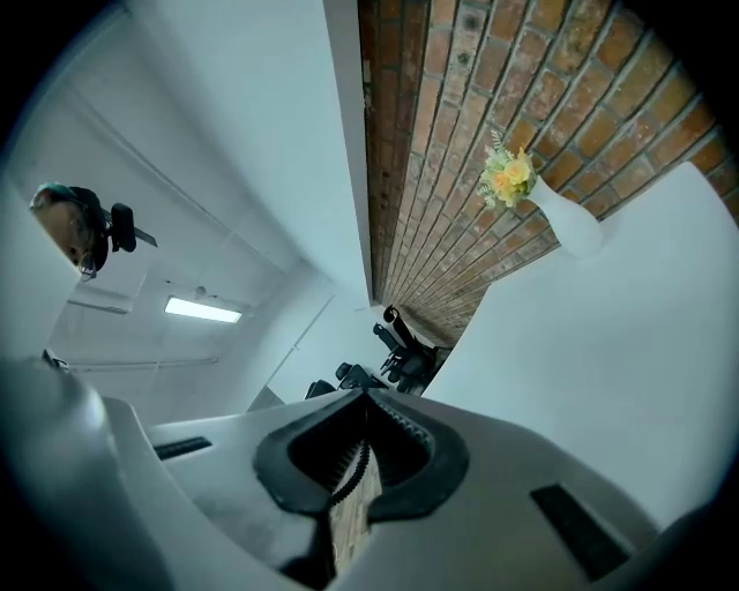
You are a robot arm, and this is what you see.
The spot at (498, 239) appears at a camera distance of 490 mm.
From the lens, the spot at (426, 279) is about 1103 mm away.
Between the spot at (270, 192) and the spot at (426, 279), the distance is 1336 mm.
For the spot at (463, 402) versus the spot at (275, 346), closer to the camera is the spot at (463, 402).
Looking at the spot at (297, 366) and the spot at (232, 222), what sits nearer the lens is the spot at (232, 222).
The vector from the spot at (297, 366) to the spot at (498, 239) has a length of 3275 mm.
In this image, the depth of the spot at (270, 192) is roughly 1122 mm.
